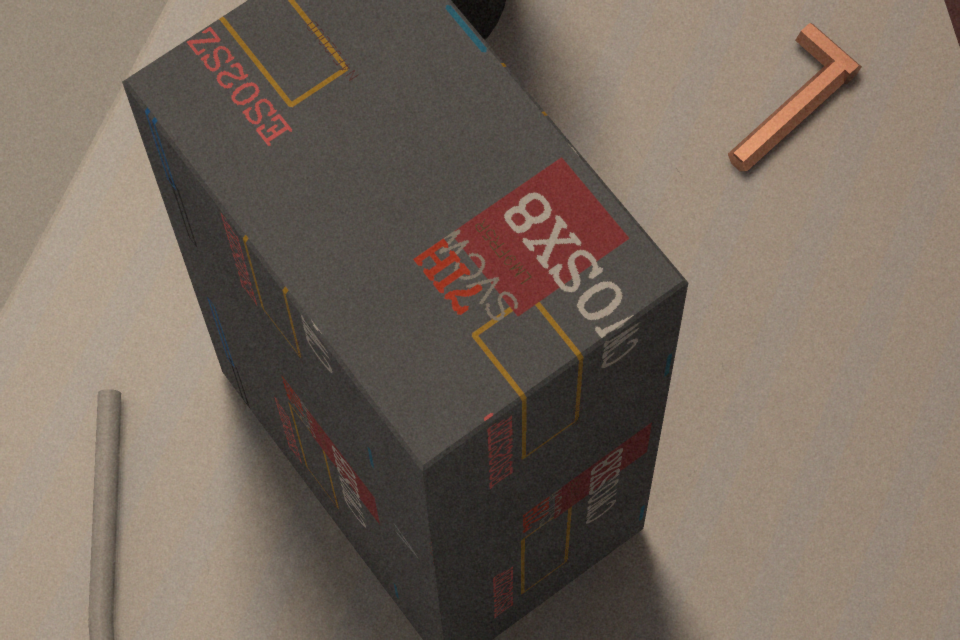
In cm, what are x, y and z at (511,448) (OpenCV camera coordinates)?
(0.6, 2.6, 46.5)

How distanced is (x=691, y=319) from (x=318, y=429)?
142 mm

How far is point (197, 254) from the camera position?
1.731 feet

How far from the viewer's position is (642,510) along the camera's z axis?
59.2cm

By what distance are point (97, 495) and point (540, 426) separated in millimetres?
185

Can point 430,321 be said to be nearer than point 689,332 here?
Yes

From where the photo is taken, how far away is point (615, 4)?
2.191 ft

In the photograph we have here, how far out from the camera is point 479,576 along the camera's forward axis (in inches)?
21.09

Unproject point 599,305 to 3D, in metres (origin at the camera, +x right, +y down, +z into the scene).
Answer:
(0.023, -0.003, 0.449)

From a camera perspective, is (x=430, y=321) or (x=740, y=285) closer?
(x=430, y=321)

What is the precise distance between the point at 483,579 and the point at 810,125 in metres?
0.184

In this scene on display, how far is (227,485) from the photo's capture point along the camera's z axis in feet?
2.027

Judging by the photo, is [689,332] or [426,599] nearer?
[426,599]

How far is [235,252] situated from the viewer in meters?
0.475

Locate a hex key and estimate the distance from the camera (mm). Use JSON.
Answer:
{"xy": [801, 100], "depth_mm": 649}

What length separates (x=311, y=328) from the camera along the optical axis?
0.449 metres

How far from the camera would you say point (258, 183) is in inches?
18.07

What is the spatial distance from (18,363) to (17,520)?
44 mm
